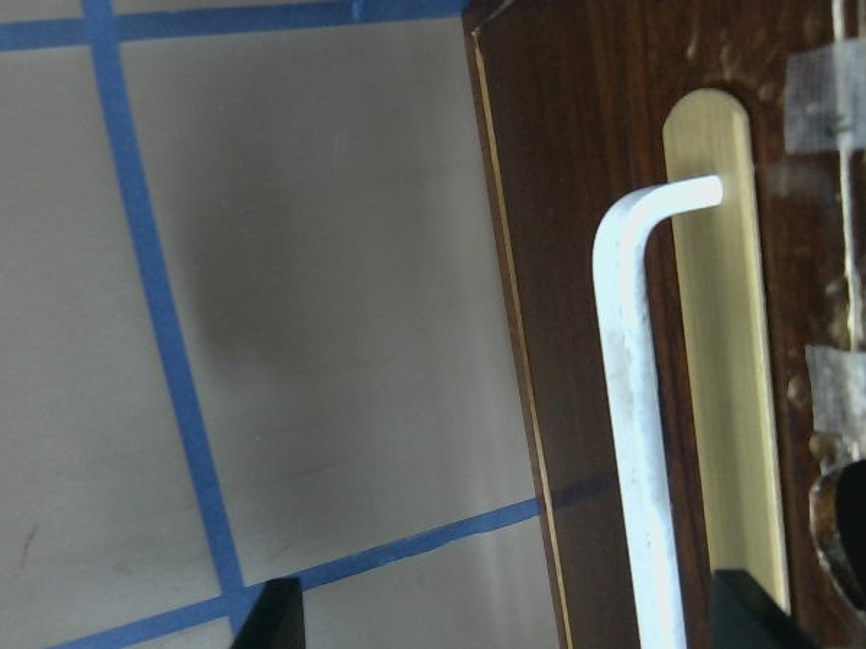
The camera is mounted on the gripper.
(1) Vertically, in the gripper's view, how far is the white handle from the jaws' center line? Answer in inches. Leave out the unit. Positive means up.
Solution: +3.4
(2) How far away along the pointing direction is the white handle from the gripper fingertips? Answer in inches. Leave out the unit.
Solution: 0.3
(3) Sideways move to line up with the white handle, please. Answer in inches. Leave out the unit. Count right as positive.
Solution: +1.1
